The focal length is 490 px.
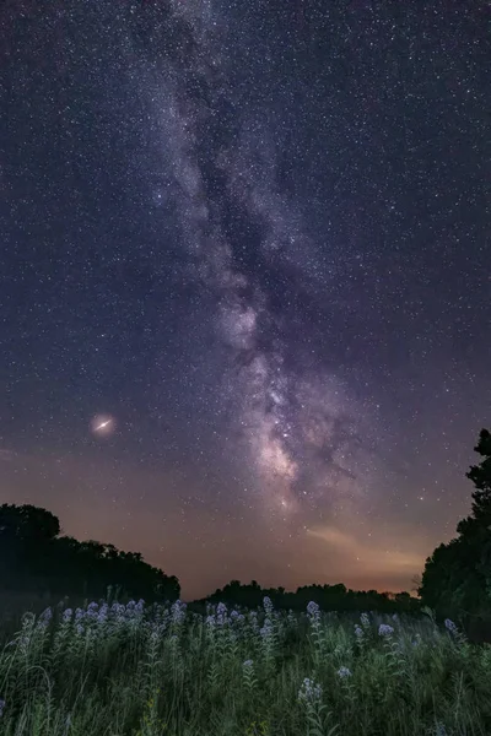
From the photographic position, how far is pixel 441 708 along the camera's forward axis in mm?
4816

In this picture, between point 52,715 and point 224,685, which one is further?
point 224,685

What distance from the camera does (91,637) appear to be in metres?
8.22

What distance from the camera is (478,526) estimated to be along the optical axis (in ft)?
68.5

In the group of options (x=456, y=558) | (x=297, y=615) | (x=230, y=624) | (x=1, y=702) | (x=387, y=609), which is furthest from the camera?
(x=387, y=609)

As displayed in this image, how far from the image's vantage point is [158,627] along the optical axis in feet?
29.2

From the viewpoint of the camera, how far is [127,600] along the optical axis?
16844mm

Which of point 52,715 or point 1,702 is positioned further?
point 52,715

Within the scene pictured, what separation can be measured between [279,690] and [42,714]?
277cm

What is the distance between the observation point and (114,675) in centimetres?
711

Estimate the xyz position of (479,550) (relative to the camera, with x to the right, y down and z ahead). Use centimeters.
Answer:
(955, 745, 1981)

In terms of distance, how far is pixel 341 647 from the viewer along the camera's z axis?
782 cm

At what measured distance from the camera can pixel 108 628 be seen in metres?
9.18

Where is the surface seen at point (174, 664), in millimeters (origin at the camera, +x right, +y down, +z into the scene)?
(-1036, 4350, 7117)

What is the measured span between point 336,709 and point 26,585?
1328 inches

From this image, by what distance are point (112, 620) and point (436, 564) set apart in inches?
972

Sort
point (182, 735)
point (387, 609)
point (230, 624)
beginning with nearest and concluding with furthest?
point (182, 735) < point (230, 624) < point (387, 609)

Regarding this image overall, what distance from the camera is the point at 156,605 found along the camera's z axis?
12906 millimetres

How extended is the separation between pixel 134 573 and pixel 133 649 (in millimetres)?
36020

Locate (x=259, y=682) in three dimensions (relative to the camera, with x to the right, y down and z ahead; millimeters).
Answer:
(205, 4564, 7031)

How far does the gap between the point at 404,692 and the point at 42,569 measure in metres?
35.8

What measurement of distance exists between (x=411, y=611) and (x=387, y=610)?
17.1ft

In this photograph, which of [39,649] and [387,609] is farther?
[387,609]
